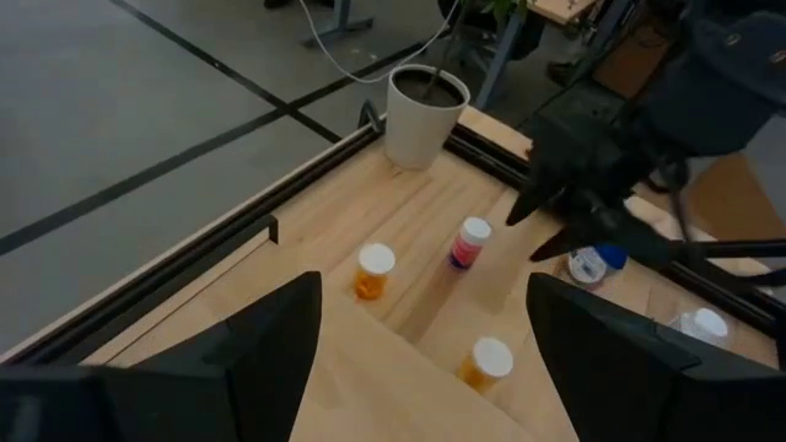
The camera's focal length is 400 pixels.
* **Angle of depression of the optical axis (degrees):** 45
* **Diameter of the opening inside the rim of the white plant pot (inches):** 4.6
